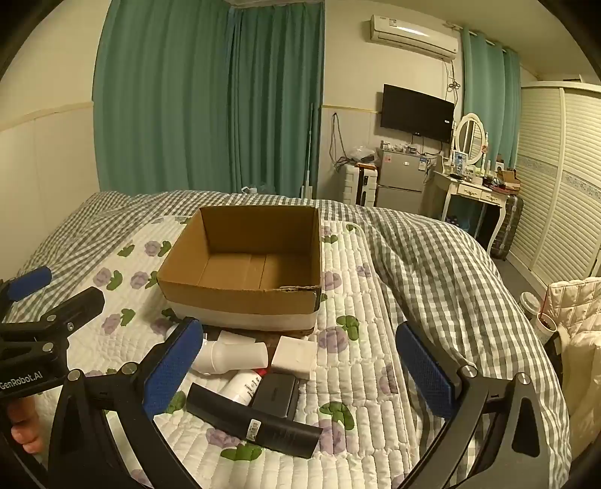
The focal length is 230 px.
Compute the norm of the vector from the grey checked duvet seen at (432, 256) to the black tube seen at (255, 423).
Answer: Just about 0.363 metres.
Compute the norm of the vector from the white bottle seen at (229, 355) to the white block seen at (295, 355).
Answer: Just about 0.082 metres.
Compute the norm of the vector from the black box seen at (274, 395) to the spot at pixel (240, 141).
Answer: Just about 2.360 metres.
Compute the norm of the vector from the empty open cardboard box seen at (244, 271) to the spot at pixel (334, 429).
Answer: Just about 0.311 metres.
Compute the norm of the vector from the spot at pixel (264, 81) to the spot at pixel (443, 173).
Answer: Just about 1.914 metres.
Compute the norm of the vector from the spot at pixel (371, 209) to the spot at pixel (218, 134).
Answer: Just about 1.837 metres.
